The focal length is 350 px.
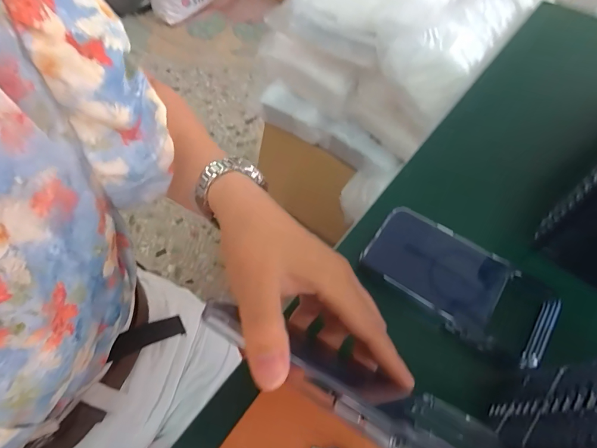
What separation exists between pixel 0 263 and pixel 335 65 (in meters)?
0.61

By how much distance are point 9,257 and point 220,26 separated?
6.231 feet

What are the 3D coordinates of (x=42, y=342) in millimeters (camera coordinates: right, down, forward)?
(-141, 65, 194)

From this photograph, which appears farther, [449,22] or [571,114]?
[571,114]

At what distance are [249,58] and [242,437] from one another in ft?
5.33

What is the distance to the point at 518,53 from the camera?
573mm

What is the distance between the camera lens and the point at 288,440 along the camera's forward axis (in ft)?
0.89

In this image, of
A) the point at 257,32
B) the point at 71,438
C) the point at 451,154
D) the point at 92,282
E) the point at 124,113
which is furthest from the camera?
the point at 257,32

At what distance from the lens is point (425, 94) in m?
0.51

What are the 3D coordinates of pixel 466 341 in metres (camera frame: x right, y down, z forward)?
(0.147, 0.102, 0.307)

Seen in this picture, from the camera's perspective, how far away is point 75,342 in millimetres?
215

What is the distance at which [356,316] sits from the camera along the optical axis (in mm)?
207

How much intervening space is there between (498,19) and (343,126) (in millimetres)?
306

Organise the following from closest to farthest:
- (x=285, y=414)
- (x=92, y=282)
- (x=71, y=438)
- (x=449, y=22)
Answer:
(x=92, y=282) → (x=285, y=414) → (x=71, y=438) → (x=449, y=22)

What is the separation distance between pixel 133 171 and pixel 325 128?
55.8 cm

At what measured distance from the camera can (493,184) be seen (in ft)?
2.04

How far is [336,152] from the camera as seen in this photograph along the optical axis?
0.77 metres

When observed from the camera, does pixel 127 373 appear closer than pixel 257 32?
Yes

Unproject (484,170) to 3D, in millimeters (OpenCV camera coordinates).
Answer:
(330, -95, 627)

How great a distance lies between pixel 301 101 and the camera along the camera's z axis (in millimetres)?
775

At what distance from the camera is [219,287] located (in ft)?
3.62

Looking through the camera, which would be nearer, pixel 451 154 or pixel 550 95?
pixel 550 95

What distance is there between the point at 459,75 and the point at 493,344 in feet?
1.18
